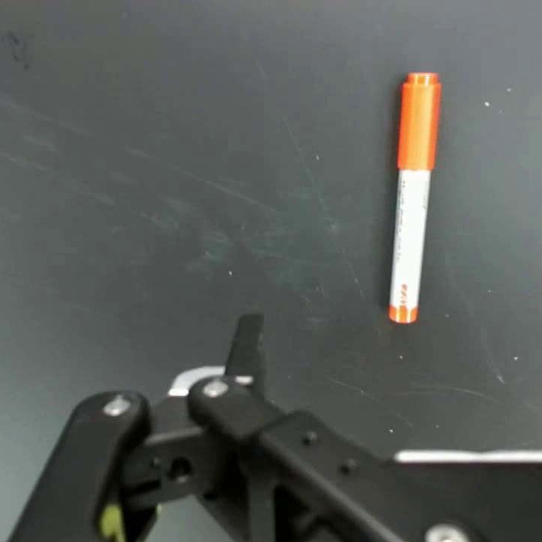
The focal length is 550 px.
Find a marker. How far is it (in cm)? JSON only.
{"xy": [421, 87], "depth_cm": 28.0}
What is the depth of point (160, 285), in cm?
34.6
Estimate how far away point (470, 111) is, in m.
0.30
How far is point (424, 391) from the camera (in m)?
0.36
